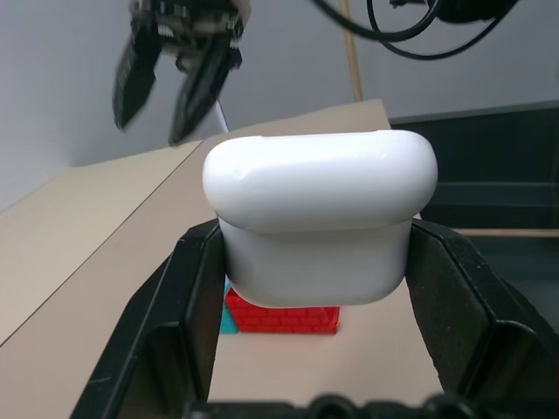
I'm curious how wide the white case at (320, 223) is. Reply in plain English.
From the image, the width of the white case at (320, 223) is estimated at 45 millimeters.
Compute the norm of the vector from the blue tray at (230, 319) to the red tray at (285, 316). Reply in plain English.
The 3D distance between the blue tray at (230, 319) and the red tray at (285, 316) comes to 41 millimeters.
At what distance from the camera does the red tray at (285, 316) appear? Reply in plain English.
The distance from the camera to the red tray at (285, 316) is 225 millimeters.
